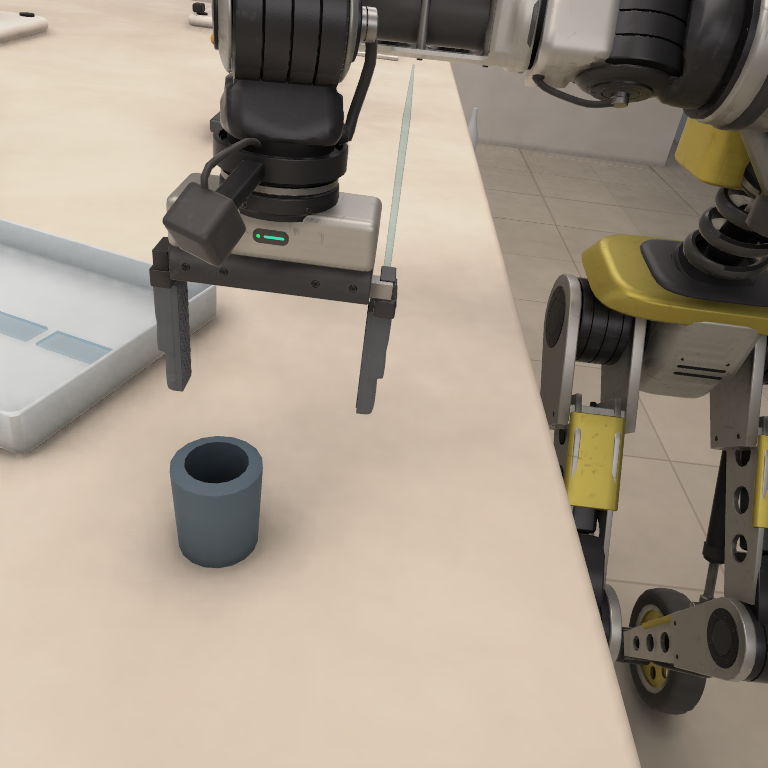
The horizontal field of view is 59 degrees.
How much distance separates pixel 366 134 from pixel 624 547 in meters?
1.07

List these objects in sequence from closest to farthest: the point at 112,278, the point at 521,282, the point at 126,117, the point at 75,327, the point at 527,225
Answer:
the point at 75,327, the point at 112,278, the point at 126,117, the point at 521,282, the point at 527,225

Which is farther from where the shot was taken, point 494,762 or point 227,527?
point 227,527

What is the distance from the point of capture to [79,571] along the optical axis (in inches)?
15.13

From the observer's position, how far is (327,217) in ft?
1.15

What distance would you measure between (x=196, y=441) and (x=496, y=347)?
348mm

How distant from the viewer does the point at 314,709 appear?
333mm

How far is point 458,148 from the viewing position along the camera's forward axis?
1.27 metres

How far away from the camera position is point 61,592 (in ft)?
1.22

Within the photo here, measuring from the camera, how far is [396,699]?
1.125 ft

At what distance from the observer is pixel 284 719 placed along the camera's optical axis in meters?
0.33

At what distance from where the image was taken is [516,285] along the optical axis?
268.3 cm

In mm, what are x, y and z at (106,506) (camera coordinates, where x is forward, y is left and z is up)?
(427, 176, -78)

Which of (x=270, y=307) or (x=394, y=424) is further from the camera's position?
(x=270, y=307)

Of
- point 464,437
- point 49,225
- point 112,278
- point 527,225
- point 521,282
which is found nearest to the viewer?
point 464,437

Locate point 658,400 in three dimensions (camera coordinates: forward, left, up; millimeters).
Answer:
(2092, -854, -51)

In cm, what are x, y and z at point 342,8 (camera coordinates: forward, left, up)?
(29.5, 1.8, 16.5)

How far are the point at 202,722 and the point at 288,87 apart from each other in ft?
1.00

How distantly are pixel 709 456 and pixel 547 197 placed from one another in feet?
7.22

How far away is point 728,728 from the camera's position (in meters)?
1.20

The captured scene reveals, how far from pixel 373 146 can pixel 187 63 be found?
719 millimetres

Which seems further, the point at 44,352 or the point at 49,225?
the point at 49,225

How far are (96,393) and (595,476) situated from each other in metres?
0.58
